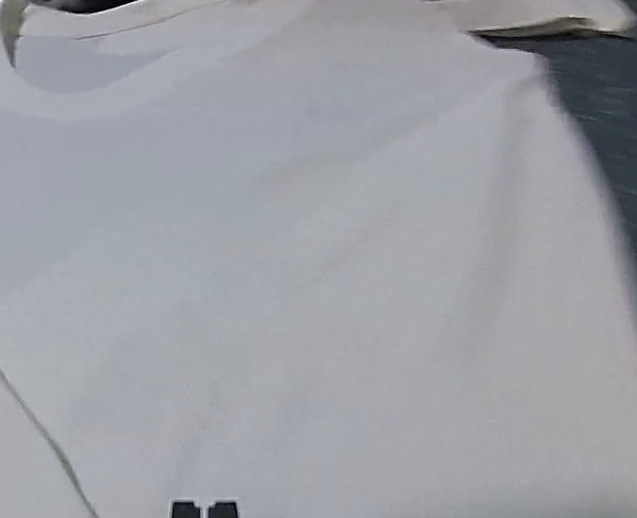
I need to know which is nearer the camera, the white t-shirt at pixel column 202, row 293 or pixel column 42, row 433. Closer: pixel column 42, row 433
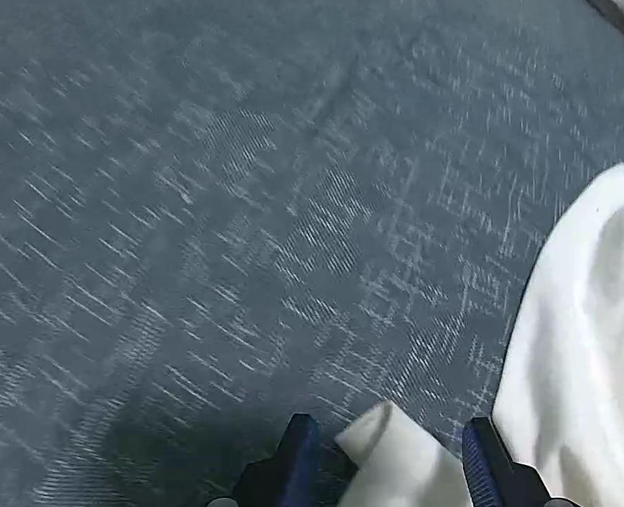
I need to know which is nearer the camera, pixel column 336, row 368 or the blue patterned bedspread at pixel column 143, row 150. Closer: pixel column 336, row 368
